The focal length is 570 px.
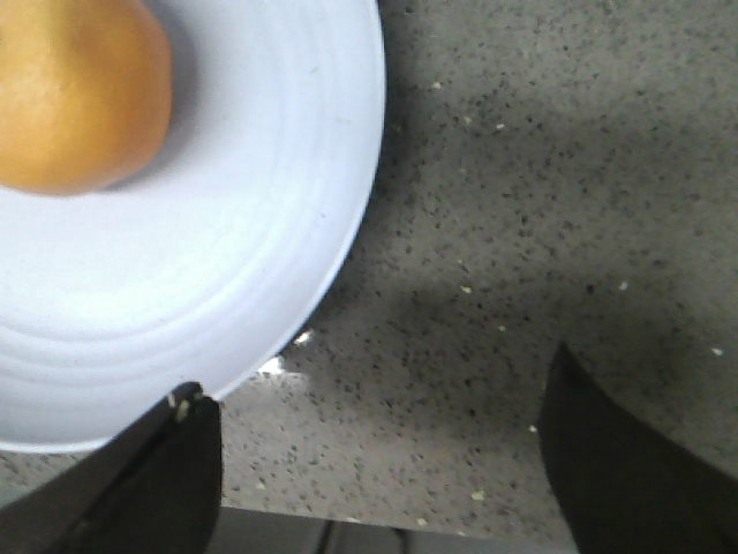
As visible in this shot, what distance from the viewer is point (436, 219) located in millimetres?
206

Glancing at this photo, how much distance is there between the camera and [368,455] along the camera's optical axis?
0.678 feet

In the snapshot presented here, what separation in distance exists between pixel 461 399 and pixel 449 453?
19 millimetres

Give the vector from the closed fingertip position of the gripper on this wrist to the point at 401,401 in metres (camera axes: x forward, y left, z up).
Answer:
(0.089, -0.010, -0.018)

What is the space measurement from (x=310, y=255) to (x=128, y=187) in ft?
0.253

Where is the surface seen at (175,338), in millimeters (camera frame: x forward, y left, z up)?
(207, 69, -27)

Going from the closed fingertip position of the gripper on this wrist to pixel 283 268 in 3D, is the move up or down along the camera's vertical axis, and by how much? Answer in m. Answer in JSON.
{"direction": "up", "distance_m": 0.030}

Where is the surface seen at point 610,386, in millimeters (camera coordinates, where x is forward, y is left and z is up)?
(201, -86, -43)

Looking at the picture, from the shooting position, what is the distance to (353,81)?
187mm

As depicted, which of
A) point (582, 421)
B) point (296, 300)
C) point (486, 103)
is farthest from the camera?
point (486, 103)

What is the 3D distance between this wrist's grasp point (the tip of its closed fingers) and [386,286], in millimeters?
94

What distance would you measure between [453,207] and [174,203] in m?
0.103

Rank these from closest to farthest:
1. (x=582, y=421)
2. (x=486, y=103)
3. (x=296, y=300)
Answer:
1. (x=582, y=421)
2. (x=296, y=300)
3. (x=486, y=103)

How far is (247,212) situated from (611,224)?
0.130 meters

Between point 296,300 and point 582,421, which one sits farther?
point 296,300

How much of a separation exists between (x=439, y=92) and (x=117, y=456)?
165 millimetres

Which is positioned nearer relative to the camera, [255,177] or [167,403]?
[167,403]

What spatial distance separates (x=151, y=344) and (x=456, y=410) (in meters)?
0.113

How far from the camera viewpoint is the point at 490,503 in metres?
0.203

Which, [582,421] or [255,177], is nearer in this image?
[582,421]

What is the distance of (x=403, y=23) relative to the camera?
0.684 feet

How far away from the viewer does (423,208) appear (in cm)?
20.6

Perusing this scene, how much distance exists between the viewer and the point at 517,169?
20.4 cm

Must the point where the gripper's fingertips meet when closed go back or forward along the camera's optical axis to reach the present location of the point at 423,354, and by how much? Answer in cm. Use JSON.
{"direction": "forward", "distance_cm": 8.9}

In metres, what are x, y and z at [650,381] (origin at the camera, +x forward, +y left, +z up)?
(0.200, -0.100, -0.041)

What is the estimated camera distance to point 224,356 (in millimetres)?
192

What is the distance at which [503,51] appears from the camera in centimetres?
20.5
